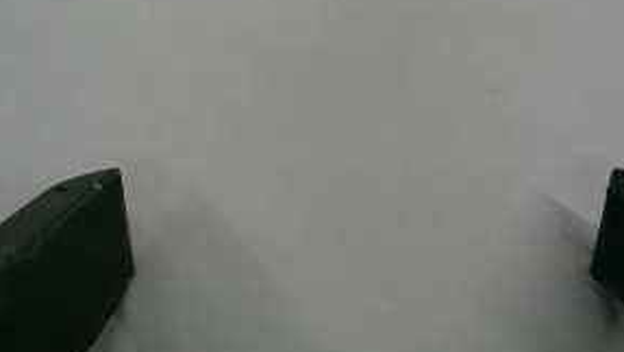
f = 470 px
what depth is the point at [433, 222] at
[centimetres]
Roughly 10.0 centimetres
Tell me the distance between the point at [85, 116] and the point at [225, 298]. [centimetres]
Roughly 5.6 centimetres
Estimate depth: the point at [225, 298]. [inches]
Roughly 3.7 inches
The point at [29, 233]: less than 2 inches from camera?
Nope
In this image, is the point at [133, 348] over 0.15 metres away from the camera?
Nope
